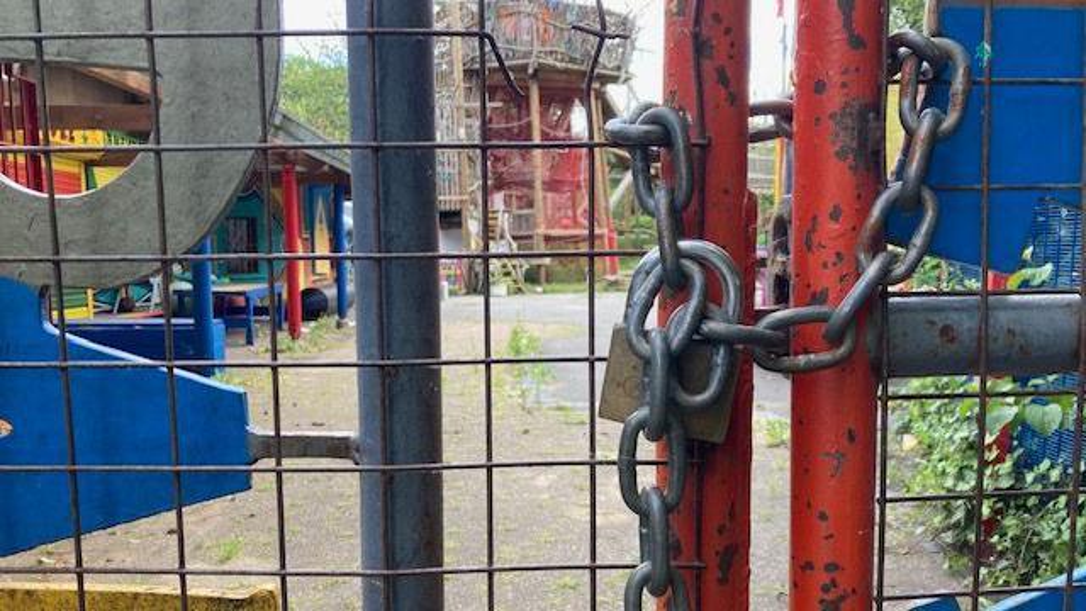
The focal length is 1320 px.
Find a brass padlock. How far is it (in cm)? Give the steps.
Location: (689, 375)
Opposite edges: (606, 370), (730, 408)
Apparent size = √((730 − 606)² + (408 − 370)²) = 130 px
Physical size ≈ 6.0 cm
Distance = focal length × physical size / apparent size = 1320 × 6.0 / 130 = 60.9 cm
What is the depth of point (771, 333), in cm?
56.8
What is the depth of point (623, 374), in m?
0.613
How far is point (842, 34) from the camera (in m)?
0.589
